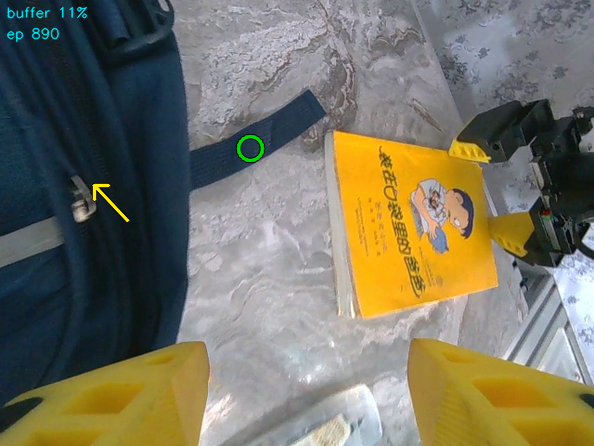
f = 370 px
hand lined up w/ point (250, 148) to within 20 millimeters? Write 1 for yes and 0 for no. 0
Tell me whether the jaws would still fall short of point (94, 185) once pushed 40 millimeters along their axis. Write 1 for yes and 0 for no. 1
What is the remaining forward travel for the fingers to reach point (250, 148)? Moving straight along its axis, the tool tip reaches the level of point (250, 148) after 178 millimeters.
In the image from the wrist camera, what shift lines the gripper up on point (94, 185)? The alignment correction needed for point (94, 185) in the tool frame is 81 millimeters left and 25 millimeters up.
